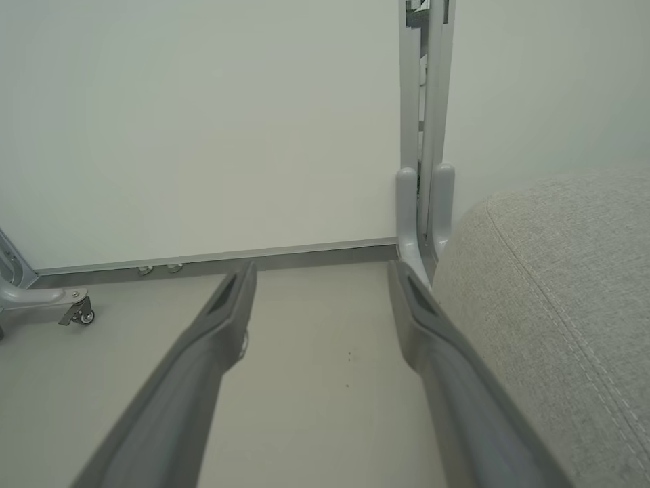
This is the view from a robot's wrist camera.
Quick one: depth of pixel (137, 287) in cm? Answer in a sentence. The camera is 83.5 centimeters from pixel (137, 287).
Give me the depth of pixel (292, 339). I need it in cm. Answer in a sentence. The camera is 64.1 centimeters from pixel (292, 339).
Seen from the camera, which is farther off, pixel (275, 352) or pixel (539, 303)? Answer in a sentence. Pixel (275, 352) is more distant.
